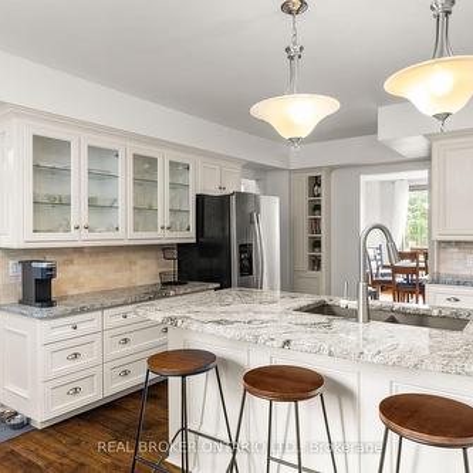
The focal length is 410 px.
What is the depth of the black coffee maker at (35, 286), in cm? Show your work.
Edges: (38, 259), (38, 307)
Real size ≈ 33.6 cm
Apparent size = 307 - 259 = 48 px
Distance from the camera = focal length * real size / apparent size = 410 * 33.6 / 48 = 287.0 cm
